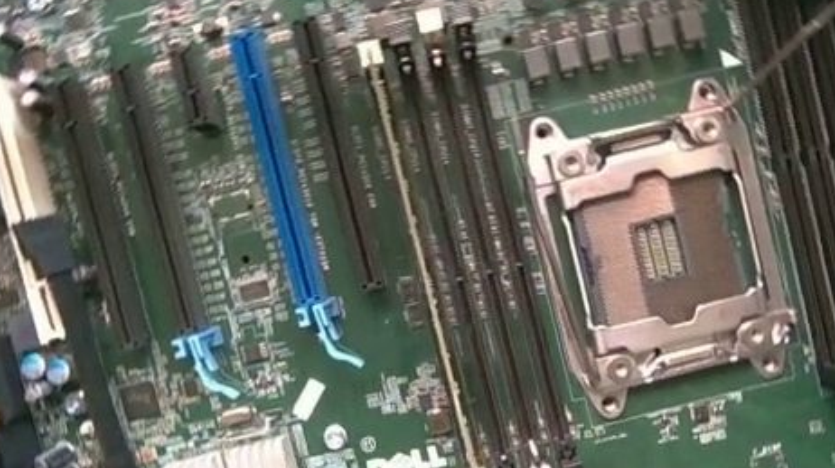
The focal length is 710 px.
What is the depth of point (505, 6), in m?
0.236
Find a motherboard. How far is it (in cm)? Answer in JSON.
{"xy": [436, 201], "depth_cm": 23.5}
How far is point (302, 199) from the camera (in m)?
0.235
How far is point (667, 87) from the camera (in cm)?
23.7
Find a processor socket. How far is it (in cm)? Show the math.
Location: (653, 215)
Endpoints: (628, 129), (689, 371)
Size in the image = sqrt((689 - 628)^2 + (371 - 129)^2) = 250 px
Real size: about 8.3 cm
Distance = focal length * real size / size in the image = 710 * 8.3 / 250 = 23.6 cm
